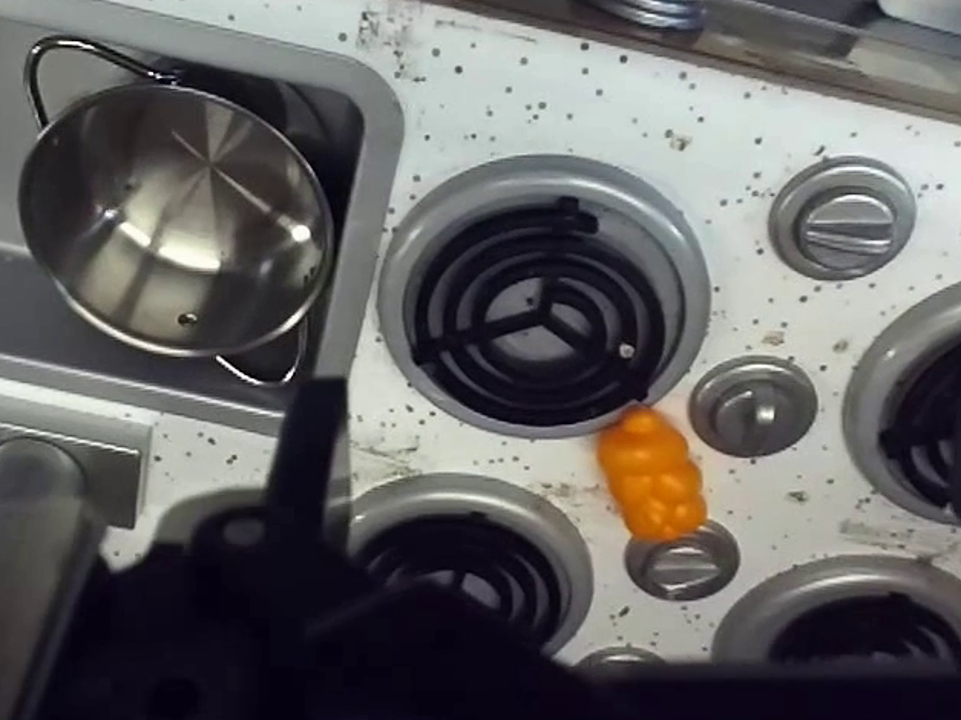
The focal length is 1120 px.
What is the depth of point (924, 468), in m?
0.480
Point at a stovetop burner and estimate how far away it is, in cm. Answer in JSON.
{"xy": [537, 307], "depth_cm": 45.9}
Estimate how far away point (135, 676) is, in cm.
10.1
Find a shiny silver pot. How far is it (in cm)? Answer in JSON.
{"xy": [169, 192], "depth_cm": 46.7}
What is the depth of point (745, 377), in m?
0.474
